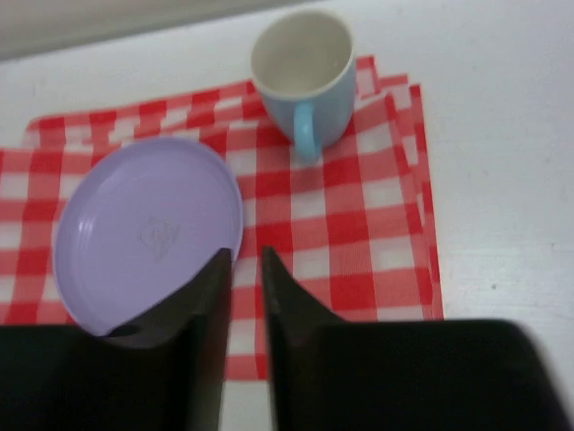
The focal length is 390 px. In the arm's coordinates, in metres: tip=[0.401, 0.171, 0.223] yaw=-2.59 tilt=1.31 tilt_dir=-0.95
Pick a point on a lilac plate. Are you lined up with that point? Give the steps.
Lilac plate: at (158, 205)
Spot straight below the gripper: (319, 321)
Error right in the image: about -0.151 m
Error up in the image: about 0.119 m
Image right, in the arm's axes = (cos(yaw), sin(yaw)) = (cos(-2.59), sin(-2.59)) = (-0.852, -0.524)
Image up, in the arm's axes = (-sin(yaw), cos(yaw)) = (0.524, -0.852)
Move = error right * image right + error up * image up = -0.151 * (-0.852, -0.524) + 0.119 * (0.524, -0.852) = (0.191, -0.022) m
Goal = tip + move = (0.401, 0.171) + (0.191, -0.022) = (0.592, 0.149) m
Length of the move = sqrt(0.191^2 + (-0.022)^2) = 0.192 m
Lined up (within 0.02 m)? 0.192 >= 0.02, so no
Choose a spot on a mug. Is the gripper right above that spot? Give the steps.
Mug: at (303, 55)
Spot straight below the gripper: (319, 321)
Error right in the image: about 0.013 m (as if seen from straight overhead; perspective puts the point's pixel left of the landing spot)
Error up in the image: about 0.206 m
Image right, in the arm's axes = (cos(yaw), sin(yaw)) = (cos(-2.59), sin(-2.59)) = (-0.852, -0.524)
Image up, in the arm's axes = (-sin(yaw), cos(yaw)) = (0.524, -0.852)
Move = error right * image right + error up * image up = 0.013 * (-0.852, -0.524) + 0.206 * (0.524, -0.852) = (0.097, -0.182) m
Goal = tip + move = (0.401, 0.171) + (0.097, -0.182) = (0.498, -0.011) m
Length of the move = sqrt(0.097^2 + (-0.182)^2) = 0.206 m
Lined up (within 0.02 m)? 0.206 >= 0.02, so no
